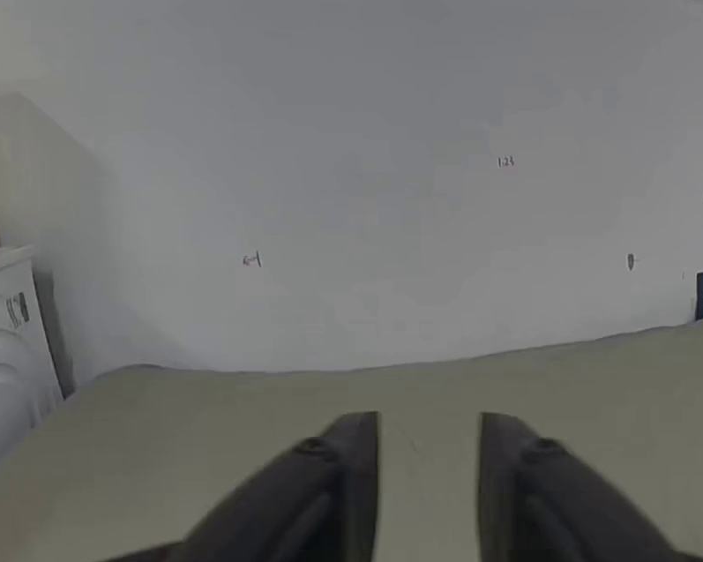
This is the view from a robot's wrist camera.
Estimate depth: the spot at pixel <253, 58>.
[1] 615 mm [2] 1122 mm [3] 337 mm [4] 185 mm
[2]
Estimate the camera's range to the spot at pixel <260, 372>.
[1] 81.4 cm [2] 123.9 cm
[2]
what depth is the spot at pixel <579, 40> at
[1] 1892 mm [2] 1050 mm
[2]
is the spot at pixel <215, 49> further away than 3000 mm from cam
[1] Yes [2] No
[2]
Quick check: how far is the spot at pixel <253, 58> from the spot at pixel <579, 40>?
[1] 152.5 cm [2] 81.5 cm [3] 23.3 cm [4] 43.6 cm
[2]
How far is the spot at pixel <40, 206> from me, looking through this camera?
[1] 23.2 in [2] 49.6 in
[2]
